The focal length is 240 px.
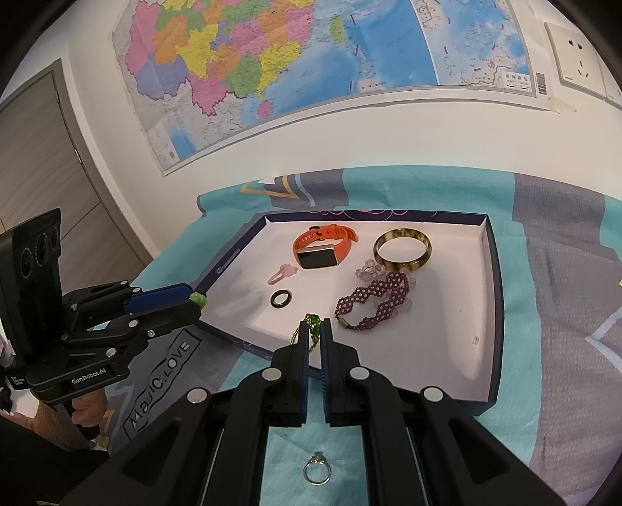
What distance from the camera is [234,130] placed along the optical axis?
39.4cm

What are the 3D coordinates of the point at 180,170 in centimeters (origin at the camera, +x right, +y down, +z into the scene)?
(-38.1, -28.6, 57.3)

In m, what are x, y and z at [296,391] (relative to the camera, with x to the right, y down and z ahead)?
(-0.005, 0.041, 0.073)

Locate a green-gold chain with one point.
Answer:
(311, 331)

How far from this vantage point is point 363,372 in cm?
7.9

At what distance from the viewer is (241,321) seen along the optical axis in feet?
0.78

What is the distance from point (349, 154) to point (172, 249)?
415 mm

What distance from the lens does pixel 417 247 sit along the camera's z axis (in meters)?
0.23

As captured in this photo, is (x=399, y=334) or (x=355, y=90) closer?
(x=399, y=334)

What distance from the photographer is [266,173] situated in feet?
1.44

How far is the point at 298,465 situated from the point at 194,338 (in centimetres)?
18.2

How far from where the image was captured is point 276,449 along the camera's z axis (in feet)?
0.44

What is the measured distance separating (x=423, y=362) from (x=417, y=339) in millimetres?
20

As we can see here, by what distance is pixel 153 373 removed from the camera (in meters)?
0.22

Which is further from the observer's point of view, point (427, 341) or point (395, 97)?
point (395, 97)

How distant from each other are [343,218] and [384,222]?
0.05 metres

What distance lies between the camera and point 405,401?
69mm
